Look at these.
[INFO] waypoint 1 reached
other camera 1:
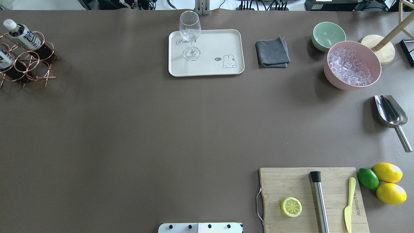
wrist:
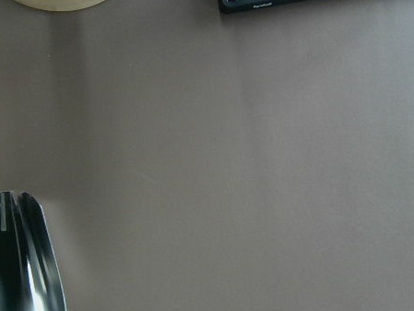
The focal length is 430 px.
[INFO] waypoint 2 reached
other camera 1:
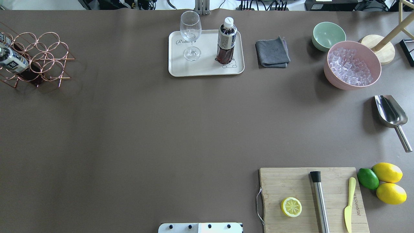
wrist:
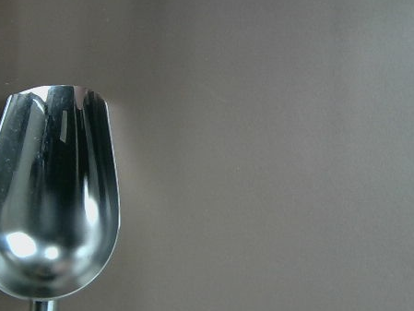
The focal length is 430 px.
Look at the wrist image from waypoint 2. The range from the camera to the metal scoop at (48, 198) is 29 cm.
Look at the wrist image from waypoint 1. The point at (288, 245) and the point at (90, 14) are 25 cm apart.
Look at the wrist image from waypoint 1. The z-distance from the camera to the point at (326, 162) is 35 cm.
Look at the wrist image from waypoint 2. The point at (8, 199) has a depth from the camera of 29 cm.
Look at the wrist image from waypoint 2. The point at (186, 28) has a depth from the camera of 31 cm.
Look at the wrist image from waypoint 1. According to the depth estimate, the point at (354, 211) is 35 cm from the camera.
